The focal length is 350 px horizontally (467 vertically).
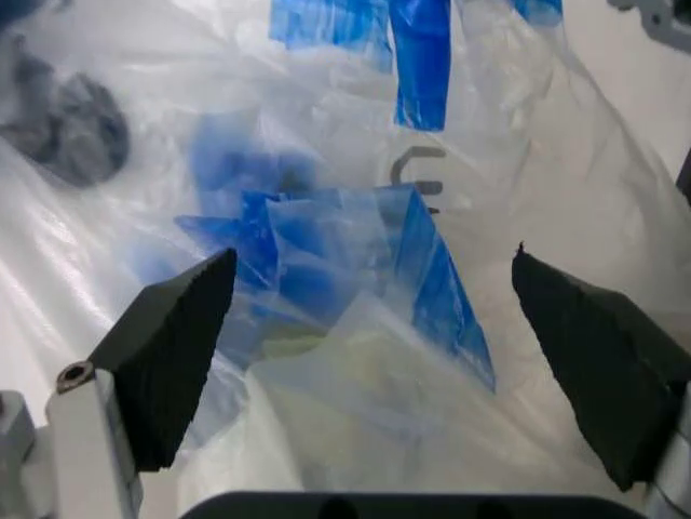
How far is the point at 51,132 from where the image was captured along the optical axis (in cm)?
13.9

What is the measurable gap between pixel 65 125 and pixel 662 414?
0.202 metres

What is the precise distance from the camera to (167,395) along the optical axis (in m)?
0.082

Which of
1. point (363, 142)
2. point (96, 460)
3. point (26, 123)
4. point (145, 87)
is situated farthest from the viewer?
point (363, 142)

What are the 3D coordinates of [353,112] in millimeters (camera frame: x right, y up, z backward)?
(6, 66, -208)

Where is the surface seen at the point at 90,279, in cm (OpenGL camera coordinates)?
(-11.3, -0.6, -15.4)

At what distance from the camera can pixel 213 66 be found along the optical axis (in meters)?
0.173

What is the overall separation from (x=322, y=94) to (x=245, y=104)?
0.148ft

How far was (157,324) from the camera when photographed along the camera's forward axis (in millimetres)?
80

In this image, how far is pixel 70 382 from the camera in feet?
0.220

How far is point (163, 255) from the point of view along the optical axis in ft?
0.518

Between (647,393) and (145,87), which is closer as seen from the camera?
(647,393)

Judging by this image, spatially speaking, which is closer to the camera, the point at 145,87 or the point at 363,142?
the point at 145,87

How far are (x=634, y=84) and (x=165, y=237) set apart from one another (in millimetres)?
443

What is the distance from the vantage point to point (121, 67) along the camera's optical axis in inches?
6.13

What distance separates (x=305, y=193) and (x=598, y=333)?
0.141 meters

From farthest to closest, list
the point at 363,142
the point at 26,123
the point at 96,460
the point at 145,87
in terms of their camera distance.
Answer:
the point at 363,142
the point at 145,87
the point at 26,123
the point at 96,460

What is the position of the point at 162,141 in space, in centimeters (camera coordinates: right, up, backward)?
(-8.3, 4.2, -16.0)

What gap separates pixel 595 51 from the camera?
1.059ft

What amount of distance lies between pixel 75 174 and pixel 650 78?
0.492 m

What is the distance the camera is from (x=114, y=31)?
6.15 inches

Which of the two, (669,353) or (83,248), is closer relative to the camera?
(669,353)

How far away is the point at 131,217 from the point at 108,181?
15 mm
